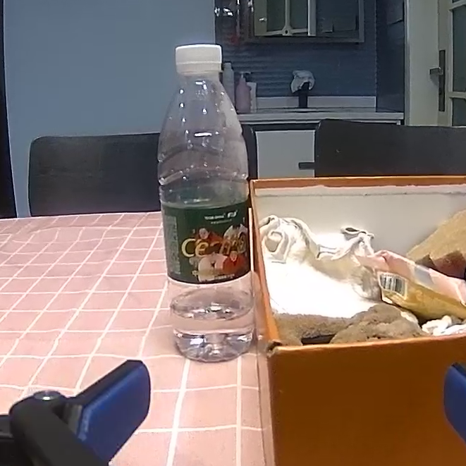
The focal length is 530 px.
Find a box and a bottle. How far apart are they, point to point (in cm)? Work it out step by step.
Box: at (352, 420), depth ≈ 17.5 cm
Bottle: at (203, 162), depth ≈ 34.8 cm
Offset across the image ≈ 14.2 cm
Depth offset = 34.8 - 17.5 = 17.3 cm
Straight-line distance = sqrt(offset across the image^2 + depth offset^2) = sqrt(14.2^2 + 17.3^2) = 22.4 cm
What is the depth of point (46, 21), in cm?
186.2
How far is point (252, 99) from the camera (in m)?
2.54
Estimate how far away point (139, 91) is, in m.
1.99
